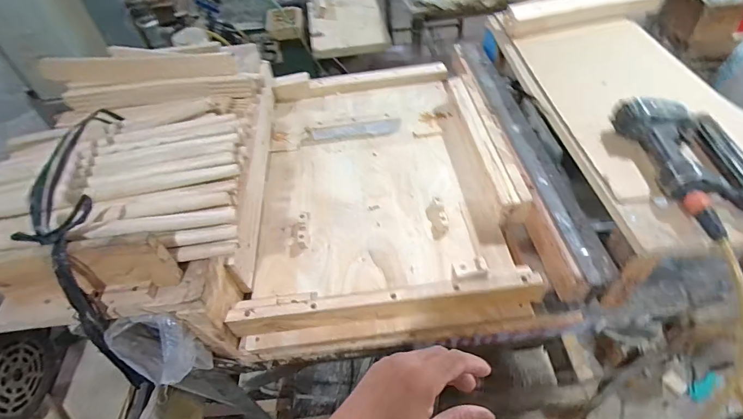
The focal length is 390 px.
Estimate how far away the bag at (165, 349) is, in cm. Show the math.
Edges: (104, 333), (213, 367)
True span ≈ 17.2 cm
Apparent span = √((213 − 104)² + (367 − 333)²) = 114 px
Distance = focal length × true span / apparent span = 390 × 17.2 / 114 = 58.8 cm
